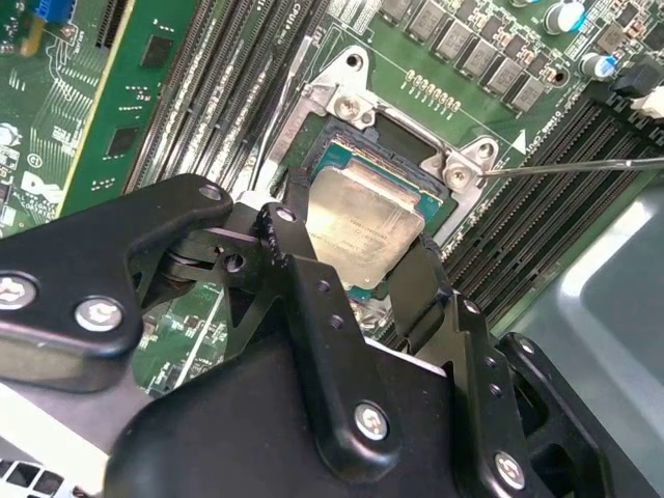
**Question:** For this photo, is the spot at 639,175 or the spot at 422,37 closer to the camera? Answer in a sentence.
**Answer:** Of the spot at 422,37 and the spot at 639,175, the one nearer the lens is the spot at 422,37.

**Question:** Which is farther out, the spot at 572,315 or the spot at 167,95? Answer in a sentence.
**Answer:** Seen from the camera, of the spot at 572,315 and the spot at 167,95 the further one is the spot at 572,315.

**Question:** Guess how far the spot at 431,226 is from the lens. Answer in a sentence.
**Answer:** The distance between the lens and the spot at 431,226 is 161 mm.

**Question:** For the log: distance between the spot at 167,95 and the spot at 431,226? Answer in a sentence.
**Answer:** The real-world distance between the spot at 167,95 and the spot at 431,226 is approximately 105 mm.

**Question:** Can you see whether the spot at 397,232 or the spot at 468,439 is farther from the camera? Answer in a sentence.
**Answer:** Of the spot at 397,232 and the spot at 468,439, the camera is farther from the spot at 397,232.

